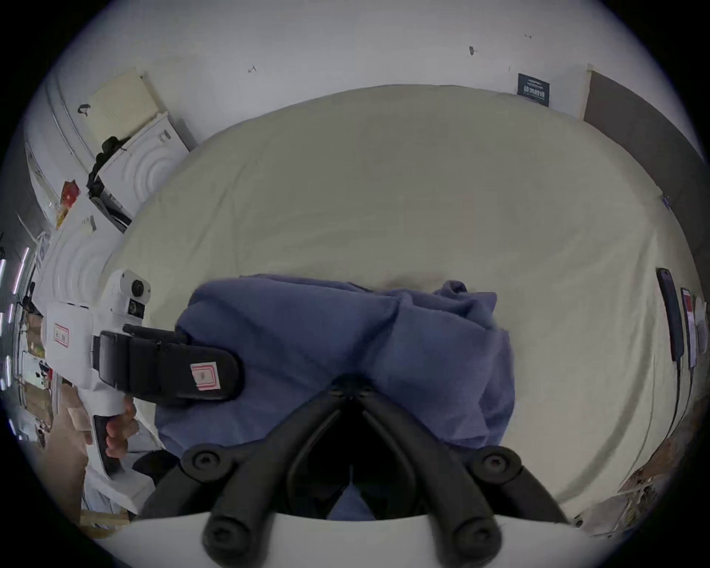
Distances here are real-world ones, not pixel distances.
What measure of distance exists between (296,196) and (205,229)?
6.37 inches

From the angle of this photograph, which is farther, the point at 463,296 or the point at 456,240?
the point at 456,240

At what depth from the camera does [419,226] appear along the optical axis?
0.18 metres

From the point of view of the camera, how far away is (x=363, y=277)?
0.17 m

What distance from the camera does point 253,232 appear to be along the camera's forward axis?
22.6cm

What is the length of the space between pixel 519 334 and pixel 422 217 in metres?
0.13

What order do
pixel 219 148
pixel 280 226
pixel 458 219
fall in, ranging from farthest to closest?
pixel 219 148, pixel 280 226, pixel 458 219

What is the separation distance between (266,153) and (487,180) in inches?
15.89

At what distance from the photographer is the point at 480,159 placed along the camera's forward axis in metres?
0.22

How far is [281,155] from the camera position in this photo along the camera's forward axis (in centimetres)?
32.7

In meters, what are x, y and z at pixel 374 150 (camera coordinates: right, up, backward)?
(0.028, 0.195, -0.265)

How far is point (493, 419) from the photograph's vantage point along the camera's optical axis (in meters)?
0.10

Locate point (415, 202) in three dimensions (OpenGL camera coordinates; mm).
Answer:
(61, 84, -197)

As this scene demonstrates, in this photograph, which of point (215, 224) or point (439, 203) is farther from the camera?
point (215, 224)

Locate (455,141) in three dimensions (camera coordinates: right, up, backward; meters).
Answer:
(0.152, 0.218, -0.248)

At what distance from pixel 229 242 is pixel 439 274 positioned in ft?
0.79

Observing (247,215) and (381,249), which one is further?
(247,215)

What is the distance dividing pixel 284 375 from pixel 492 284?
16.3cm

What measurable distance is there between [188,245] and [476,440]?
40.2 cm

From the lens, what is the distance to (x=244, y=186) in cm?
29.6

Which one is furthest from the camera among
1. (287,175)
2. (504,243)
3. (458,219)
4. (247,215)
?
(287,175)

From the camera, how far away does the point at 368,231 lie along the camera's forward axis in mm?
190

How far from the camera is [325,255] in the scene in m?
0.19
